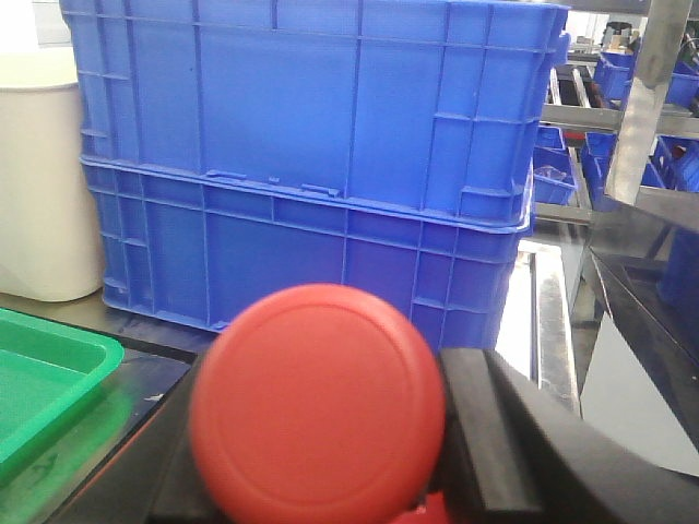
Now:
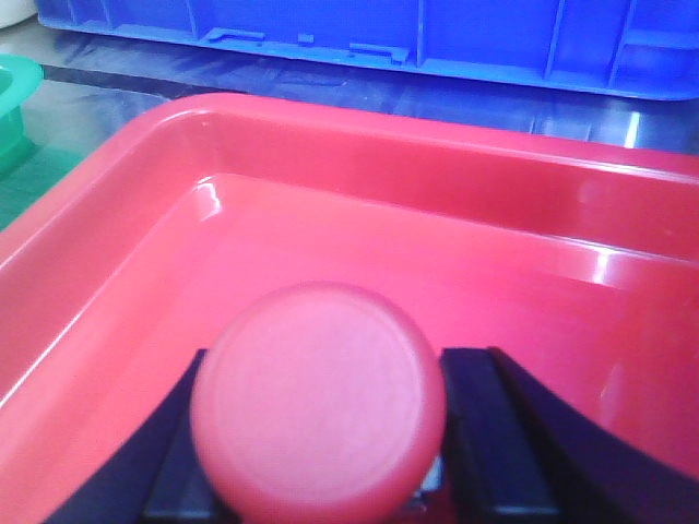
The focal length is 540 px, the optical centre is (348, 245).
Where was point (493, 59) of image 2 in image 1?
hidden
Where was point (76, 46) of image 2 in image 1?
[125, 319]
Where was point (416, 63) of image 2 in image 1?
hidden
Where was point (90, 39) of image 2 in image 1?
[134, 316]
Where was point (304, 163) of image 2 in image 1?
hidden
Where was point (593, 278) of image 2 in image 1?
hidden
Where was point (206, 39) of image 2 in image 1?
[214, 327]
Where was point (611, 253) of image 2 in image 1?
hidden
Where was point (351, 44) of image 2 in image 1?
hidden
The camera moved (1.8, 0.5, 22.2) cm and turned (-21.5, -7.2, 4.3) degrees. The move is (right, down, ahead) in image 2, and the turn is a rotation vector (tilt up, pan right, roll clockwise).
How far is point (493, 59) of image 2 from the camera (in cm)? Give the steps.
Match in image 1: hidden, so can't triangulate
Depth ≈ 27.2 cm
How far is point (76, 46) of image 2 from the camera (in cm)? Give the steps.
Match in image 1: (125, 319)
Lens distortion: small
Corrected for the turn = (125, 319) rotated by (21.5, 7.2, -4.3) degrees = (197, 128)
Disparity in x = 197 - 76 = 121 px
Pixels from centre = 197 - 348 = -151 px
Depth = (focal length · move right - pixels from centre · move ahead) / disparity = (540 · 1.8 - (-151) · 22.2) / 121 = (972 - (-3352.2)) / 121 = 4324.2 / 121 = 35.7 cm
